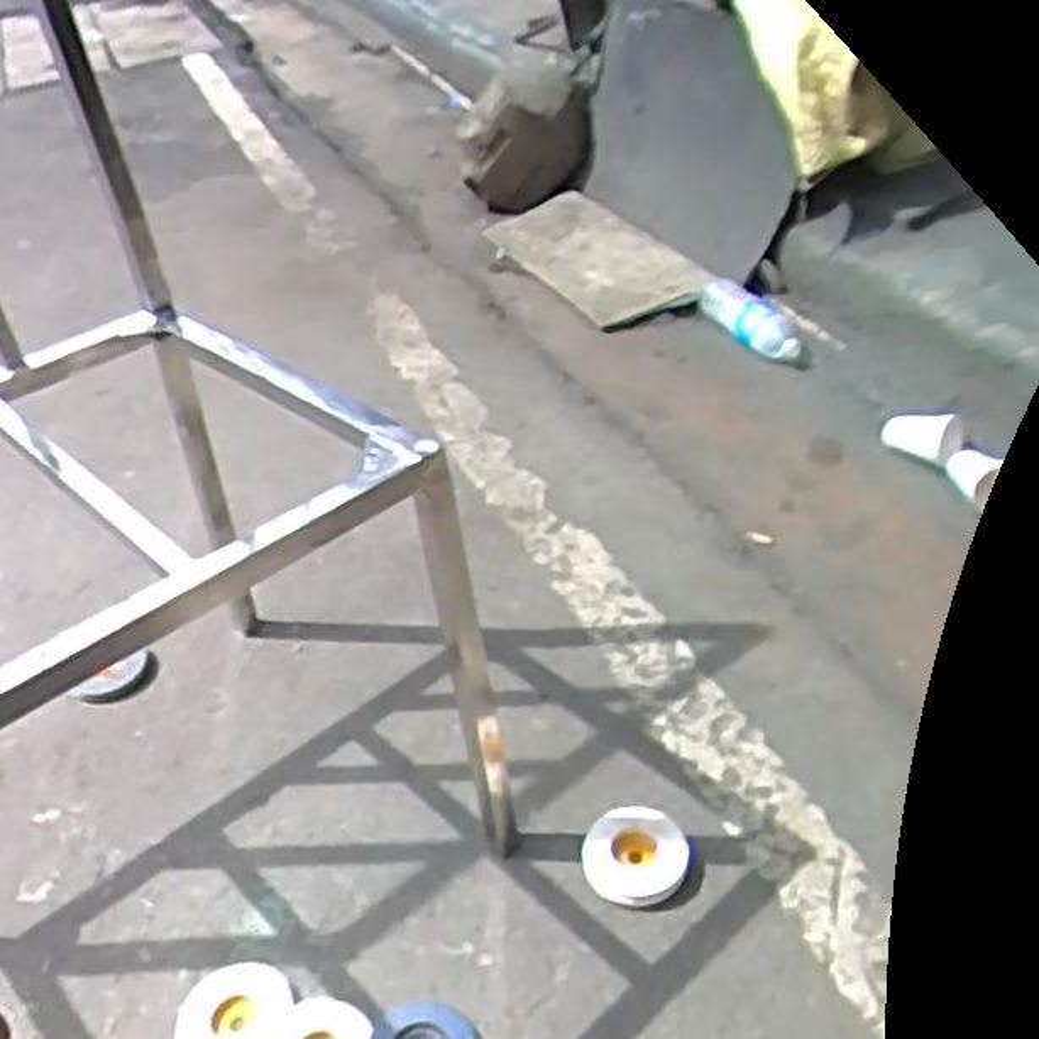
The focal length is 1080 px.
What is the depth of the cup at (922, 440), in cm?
148.3
